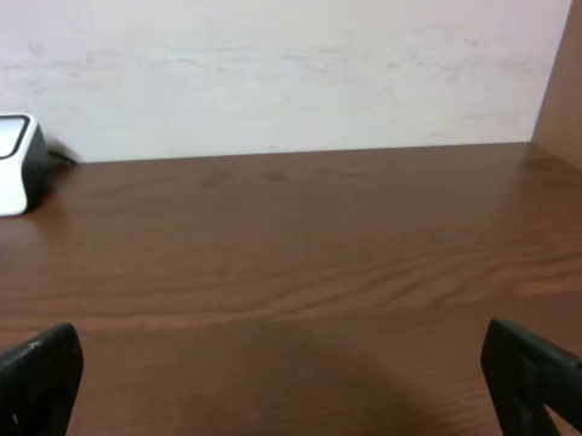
Prompt: How far away from the viewer does point (241, 144) sit?
Response: I'd say 23.1 inches.

Prompt: Is point (302, 168) more remote from the camera than point (55, 200)?
Response: Yep.

Prompt: Report the depth value at point (90, 359).
Response: I'd say 10.9 inches.

Prompt: is point (184, 70) further away than 32 inches from cam
Response: Nope.

Prompt: depth of point (281, 267)
Response: The camera is 14.5 inches from point (281, 267).

Prompt: How far from the camera would you say point (542, 263) is?
Response: Somewhere near 14.9 inches.

Prompt: Judging from the image, how far is point (302, 168) from point (542, 263)?
Response: Close to 11.9 inches.

